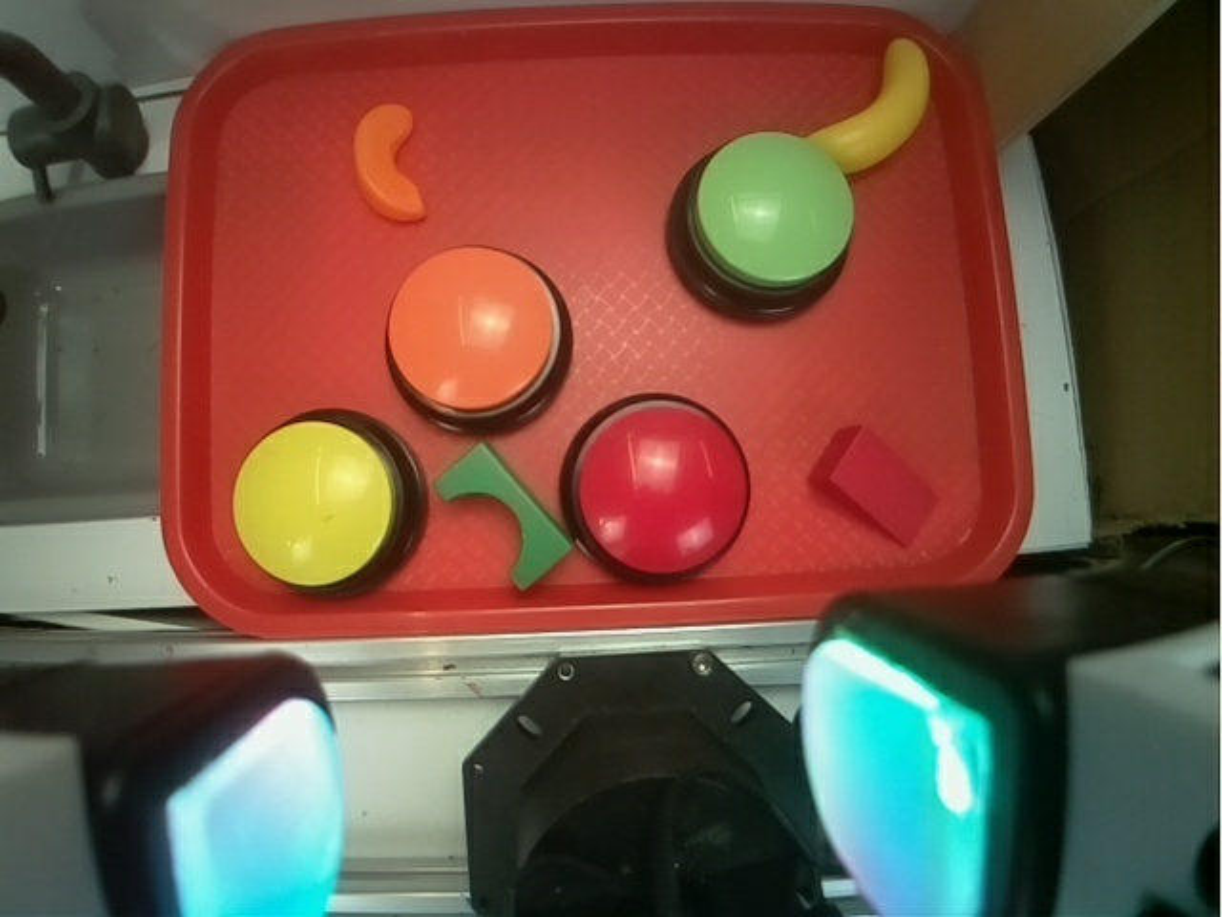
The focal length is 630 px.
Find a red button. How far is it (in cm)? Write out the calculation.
Position in the image: (661, 484)
Edges: (564, 489), (749, 489)
Size in pixels = 749 − 564 = 185 px
Real size ≈ 8.1 cm
Distance from the camera = focal length × real size / size in pixels = 630 × 8.1 / 185 = 27.6 cm
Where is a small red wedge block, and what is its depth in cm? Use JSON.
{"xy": [875, 484], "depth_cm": 29.3}
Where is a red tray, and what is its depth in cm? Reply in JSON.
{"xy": [590, 106], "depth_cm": 31.3}
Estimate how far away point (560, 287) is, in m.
0.309
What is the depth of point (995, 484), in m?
0.299
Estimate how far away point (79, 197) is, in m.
0.318
